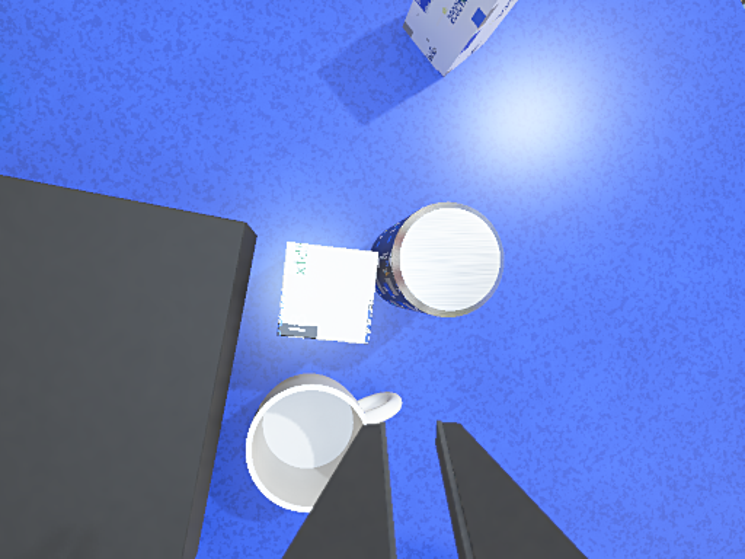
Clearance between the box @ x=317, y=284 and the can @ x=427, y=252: 0.007 m
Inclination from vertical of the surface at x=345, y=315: 90°
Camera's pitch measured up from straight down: 7°
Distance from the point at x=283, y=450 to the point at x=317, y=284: 0.169 m
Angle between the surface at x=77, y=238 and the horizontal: 0°
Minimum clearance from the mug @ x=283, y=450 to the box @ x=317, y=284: 0.033 m
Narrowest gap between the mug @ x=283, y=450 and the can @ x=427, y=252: 0.059 m
